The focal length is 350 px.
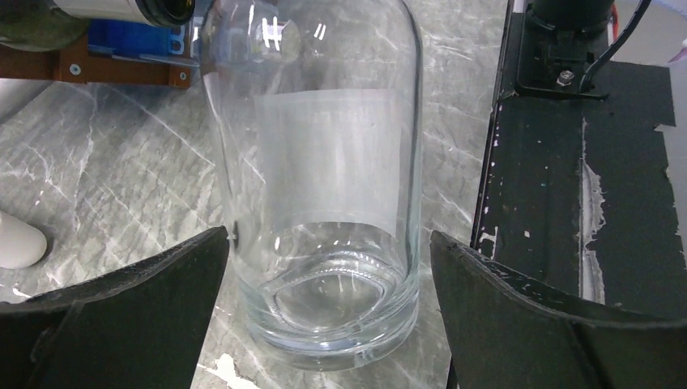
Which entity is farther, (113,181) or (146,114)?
(146,114)

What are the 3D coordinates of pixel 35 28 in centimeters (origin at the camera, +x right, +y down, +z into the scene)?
(-16.9, -9.2, 19.0)

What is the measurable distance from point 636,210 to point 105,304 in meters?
0.286

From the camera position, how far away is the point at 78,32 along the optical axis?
20.7 cm

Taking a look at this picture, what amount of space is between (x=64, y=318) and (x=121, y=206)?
0.267m

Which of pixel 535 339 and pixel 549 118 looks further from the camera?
pixel 549 118

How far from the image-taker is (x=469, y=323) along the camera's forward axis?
104mm

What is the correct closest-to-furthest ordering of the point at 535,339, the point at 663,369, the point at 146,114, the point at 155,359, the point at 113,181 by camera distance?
the point at 663,369 < the point at 535,339 < the point at 155,359 < the point at 113,181 < the point at 146,114

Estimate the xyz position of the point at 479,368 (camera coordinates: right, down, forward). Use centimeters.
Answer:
(3.8, 4.8, 9.6)

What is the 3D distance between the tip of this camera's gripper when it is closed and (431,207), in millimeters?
124

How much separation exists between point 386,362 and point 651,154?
0.771 feet

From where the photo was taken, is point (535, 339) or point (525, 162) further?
point (525, 162)

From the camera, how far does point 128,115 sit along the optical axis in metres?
0.351

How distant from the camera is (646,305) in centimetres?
19.6

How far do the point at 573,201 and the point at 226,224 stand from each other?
249mm

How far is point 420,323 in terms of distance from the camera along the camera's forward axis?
8.34 inches

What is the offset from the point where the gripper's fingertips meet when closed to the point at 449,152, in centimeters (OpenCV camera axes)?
(9.0, -5.2, 12.5)

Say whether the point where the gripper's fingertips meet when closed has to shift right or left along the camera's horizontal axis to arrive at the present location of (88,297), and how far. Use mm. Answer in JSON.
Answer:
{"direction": "left", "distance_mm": 49}

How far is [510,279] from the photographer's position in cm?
9.4

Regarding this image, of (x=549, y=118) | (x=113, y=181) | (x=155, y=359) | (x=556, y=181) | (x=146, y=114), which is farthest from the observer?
(x=146, y=114)

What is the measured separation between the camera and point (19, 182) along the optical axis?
0.323 metres

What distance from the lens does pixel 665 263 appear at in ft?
0.677

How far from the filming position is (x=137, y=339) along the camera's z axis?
85 mm

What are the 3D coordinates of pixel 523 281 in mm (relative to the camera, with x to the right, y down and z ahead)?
(48, 23, 93)

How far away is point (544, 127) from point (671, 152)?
0.082m

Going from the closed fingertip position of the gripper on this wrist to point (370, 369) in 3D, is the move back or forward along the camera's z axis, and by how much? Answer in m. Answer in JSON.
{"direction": "forward", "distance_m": 0.054}

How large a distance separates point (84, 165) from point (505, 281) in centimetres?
36.9
